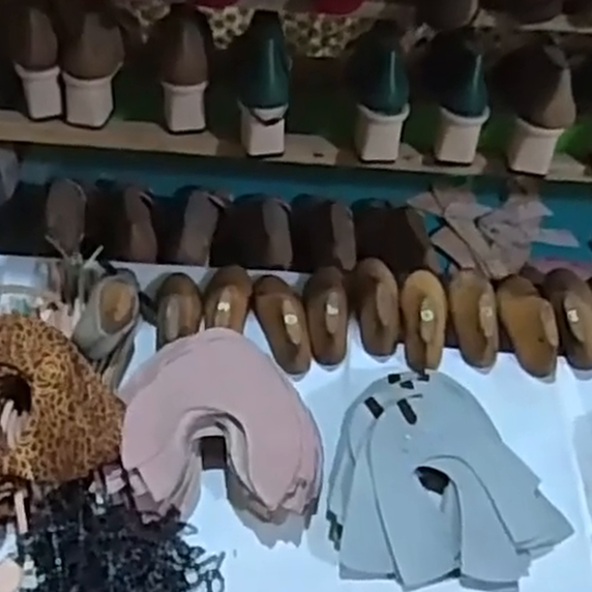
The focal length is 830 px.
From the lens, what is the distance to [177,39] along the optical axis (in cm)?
93.2

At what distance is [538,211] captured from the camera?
134.4cm

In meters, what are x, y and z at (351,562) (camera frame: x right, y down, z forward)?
(0.048, 0.239, 0.744)

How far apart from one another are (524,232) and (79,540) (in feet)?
2.81

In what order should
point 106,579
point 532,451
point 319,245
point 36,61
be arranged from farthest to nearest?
1. point 319,245
2. point 36,61
3. point 532,451
4. point 106,579

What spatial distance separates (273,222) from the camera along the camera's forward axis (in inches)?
43.74

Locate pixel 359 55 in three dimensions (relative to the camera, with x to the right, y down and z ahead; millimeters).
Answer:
(77, -296, 1031)

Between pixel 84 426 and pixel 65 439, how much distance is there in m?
0.02

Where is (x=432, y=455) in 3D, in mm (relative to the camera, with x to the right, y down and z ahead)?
(129, 154, 805)

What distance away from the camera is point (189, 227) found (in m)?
1.08

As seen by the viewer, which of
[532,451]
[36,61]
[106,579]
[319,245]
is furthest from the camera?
[319,245]

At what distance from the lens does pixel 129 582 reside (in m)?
0.69

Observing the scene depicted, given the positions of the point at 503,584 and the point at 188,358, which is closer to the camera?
the point at 503,584

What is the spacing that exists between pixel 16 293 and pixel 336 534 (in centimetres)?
46.0

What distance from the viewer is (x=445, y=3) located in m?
0.82

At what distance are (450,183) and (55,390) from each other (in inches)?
31.65

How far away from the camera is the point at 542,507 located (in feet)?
2.64

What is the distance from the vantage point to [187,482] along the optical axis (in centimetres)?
77.8

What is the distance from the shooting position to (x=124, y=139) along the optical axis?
100.8 cm

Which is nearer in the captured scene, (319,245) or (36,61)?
(36,61)

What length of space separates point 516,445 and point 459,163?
338 millimetres

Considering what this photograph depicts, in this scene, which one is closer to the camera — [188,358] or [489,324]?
[188,358]

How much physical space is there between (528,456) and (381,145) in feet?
1.26
